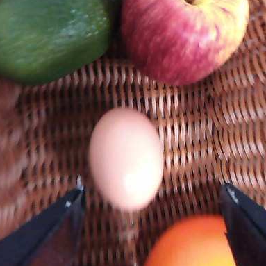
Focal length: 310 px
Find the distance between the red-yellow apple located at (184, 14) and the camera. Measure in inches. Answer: 6.1 inches.
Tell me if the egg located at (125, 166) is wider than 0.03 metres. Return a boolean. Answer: True
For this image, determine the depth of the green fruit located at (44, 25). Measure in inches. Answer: 6.3 inches.
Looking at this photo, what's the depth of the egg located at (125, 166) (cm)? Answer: 17.6 centimetres.
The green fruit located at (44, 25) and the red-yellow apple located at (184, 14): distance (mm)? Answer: 70 millimetres.
